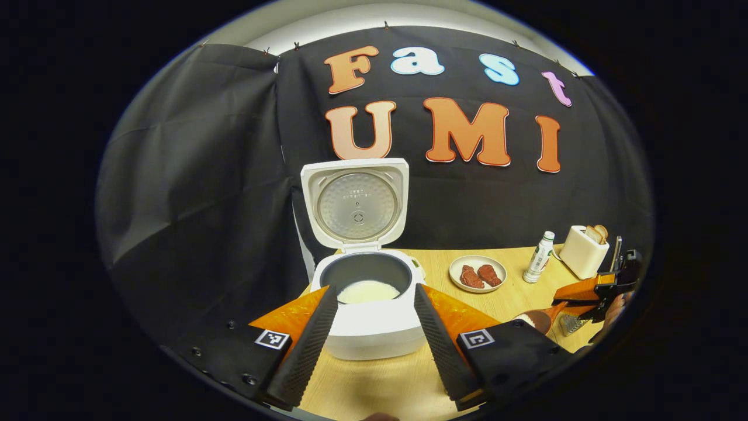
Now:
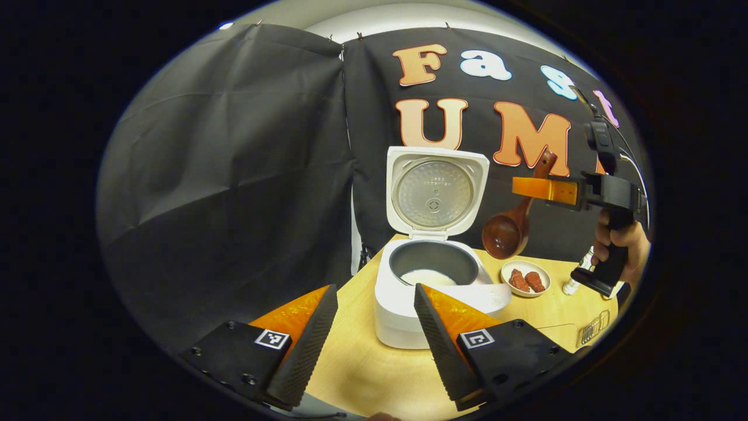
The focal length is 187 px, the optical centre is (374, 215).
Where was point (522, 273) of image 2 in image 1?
[474, 269]
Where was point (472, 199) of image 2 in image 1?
[397, 205]
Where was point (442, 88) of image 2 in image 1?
[371, 92]
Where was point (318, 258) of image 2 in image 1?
[271, 278]
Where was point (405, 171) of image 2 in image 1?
[321, 188]
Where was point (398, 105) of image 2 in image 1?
[328, 115]
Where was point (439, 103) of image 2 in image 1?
[367, 107]
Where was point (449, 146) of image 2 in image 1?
[377, 152]
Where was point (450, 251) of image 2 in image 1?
[385, 260]
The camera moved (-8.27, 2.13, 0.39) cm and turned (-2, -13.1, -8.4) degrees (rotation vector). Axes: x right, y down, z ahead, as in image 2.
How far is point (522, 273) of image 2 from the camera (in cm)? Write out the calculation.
In image 1: (474, 269)
Lens distortion: too large to triangulate
Depth: about 46.4 cm
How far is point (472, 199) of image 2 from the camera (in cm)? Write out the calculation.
In image 1: (397, 205)
Lens distortion: too large to triangulate
Depth: about 41.5 cm
